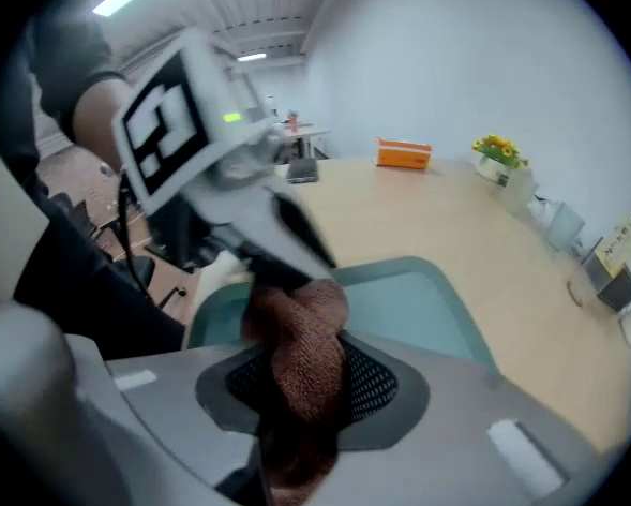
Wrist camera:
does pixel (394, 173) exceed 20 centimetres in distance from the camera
Yes

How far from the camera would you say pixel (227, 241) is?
9.8 centimetres

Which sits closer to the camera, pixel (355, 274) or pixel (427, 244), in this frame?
Pixel (355, 274)

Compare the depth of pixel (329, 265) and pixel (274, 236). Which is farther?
Pixel (329, 265)

